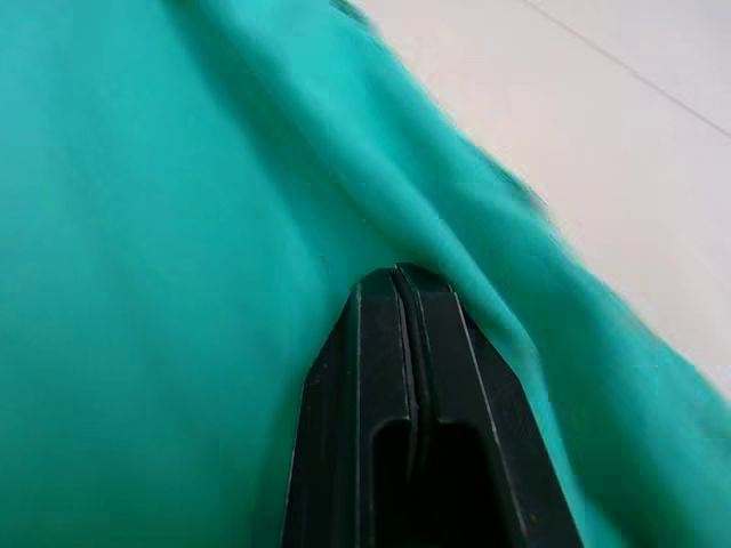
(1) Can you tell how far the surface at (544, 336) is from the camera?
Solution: Approximately 3.3in
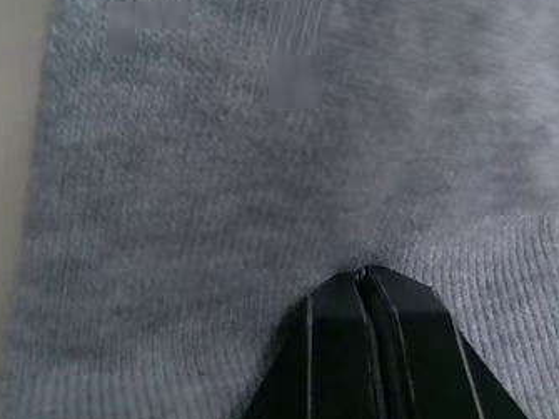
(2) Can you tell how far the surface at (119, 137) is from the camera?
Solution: Approximately 3.1in
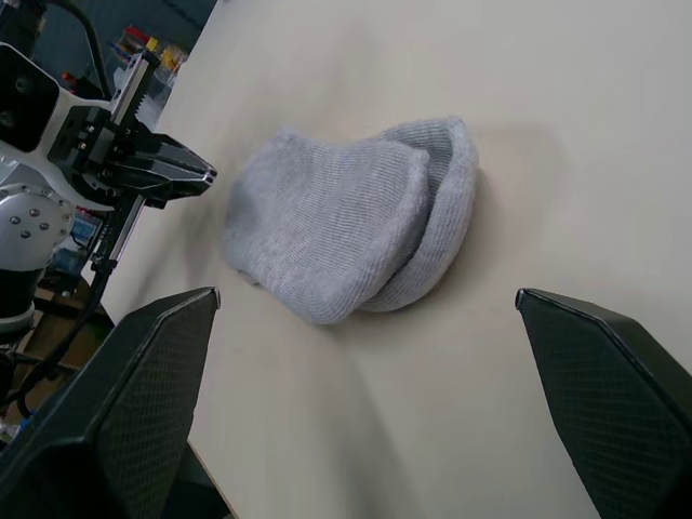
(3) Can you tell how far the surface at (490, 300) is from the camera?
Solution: Approximately 4.9in
